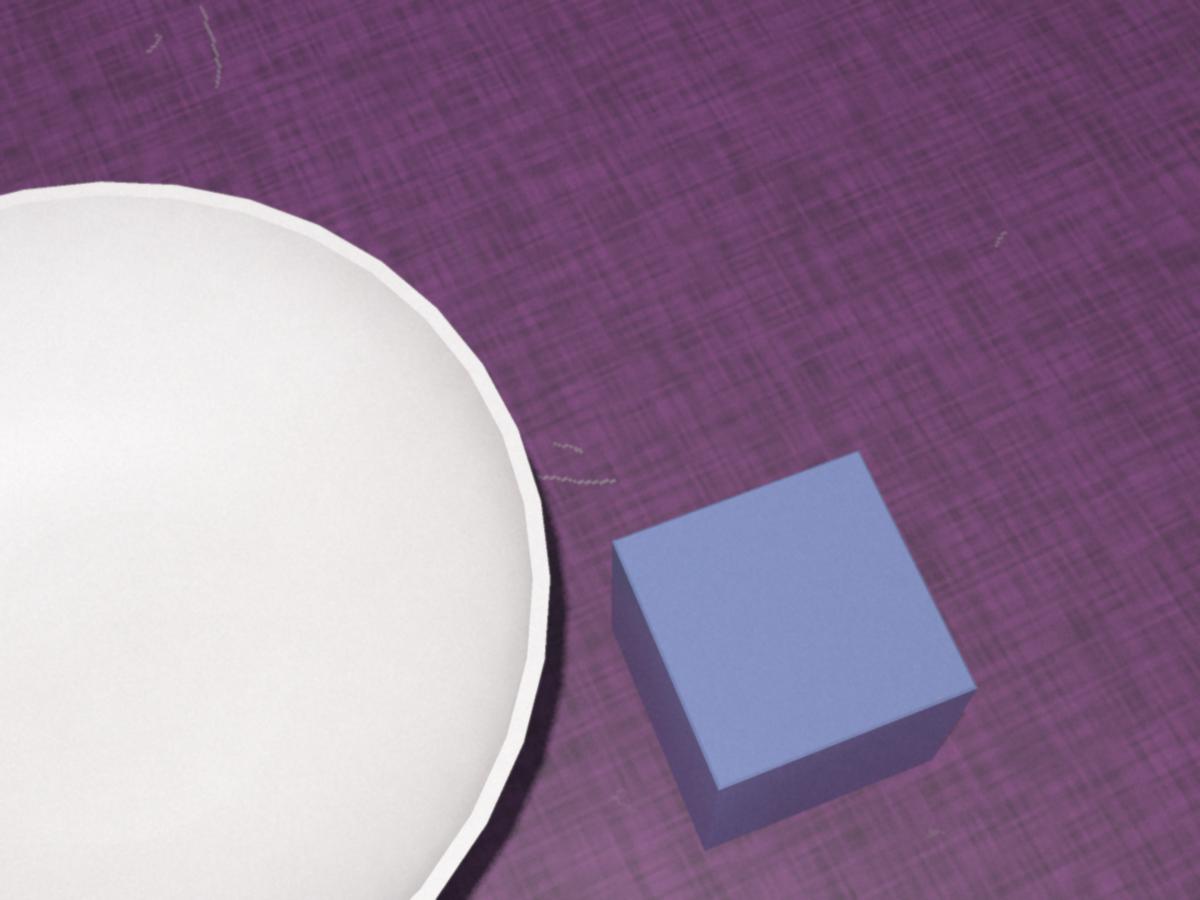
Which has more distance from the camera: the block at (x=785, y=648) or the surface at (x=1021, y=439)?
surface at (x=1021, y=439)
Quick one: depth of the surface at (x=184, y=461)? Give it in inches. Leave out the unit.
14.9
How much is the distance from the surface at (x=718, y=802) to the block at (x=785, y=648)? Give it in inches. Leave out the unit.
1.2
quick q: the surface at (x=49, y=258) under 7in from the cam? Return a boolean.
false
